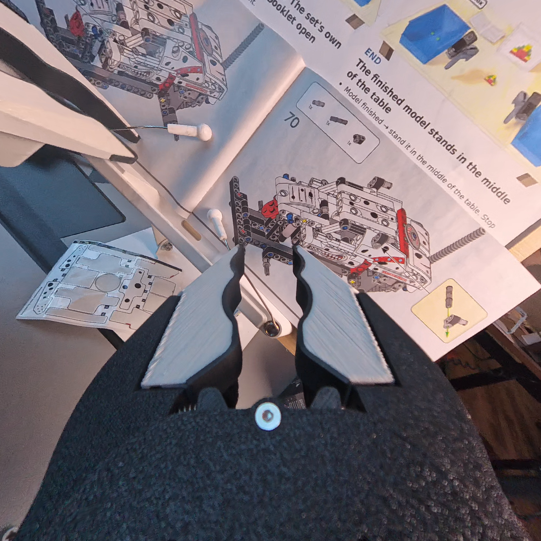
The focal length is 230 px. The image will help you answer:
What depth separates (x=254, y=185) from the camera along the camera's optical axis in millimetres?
155

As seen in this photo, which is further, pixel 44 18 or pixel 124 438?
pixel 44 18

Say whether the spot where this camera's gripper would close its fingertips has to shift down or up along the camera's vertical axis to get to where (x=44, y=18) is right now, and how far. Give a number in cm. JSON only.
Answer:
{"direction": "up", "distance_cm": 15.9}

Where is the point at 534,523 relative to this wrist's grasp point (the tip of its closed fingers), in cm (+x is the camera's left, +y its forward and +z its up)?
(-148.8, 112.4, -143.7)

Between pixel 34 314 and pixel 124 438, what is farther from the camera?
pixel 34 314

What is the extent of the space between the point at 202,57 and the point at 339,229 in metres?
0.139

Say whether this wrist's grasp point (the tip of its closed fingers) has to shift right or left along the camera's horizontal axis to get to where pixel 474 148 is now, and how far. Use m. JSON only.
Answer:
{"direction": "right", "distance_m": 0.116}

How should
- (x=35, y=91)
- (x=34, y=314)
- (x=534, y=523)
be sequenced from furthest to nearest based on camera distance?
1. (x=534, y=523)
2. (x=34, y=314)
3. (x=35, y=91)

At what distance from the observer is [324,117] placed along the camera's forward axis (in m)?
0.139

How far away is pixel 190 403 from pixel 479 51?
0.710 ft

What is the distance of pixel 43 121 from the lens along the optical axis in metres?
0.113

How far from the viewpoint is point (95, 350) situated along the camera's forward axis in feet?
0.757

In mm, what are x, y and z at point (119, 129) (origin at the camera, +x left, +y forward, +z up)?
(100, 151, 94)

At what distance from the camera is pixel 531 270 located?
108.9 cm

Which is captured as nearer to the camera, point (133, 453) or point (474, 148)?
point (133, 453)

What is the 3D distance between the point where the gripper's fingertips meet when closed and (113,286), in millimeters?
212

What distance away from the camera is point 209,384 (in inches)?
2.59

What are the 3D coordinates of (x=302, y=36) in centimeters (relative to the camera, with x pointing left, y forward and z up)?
(-1.9, 13.5, 13.9)

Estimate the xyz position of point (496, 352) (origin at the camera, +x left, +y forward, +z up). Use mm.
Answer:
(-1327, 1335, -483)

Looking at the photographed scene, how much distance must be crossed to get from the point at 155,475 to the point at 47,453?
0.230 meters

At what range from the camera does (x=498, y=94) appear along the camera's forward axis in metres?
0.125

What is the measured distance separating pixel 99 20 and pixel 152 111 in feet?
0.212

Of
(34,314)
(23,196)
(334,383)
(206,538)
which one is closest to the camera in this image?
(206,538)

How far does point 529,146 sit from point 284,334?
0.179 meters

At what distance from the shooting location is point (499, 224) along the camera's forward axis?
132 millimetres

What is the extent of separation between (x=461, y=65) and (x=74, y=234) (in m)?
0.391

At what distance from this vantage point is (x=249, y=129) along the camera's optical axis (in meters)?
0.148
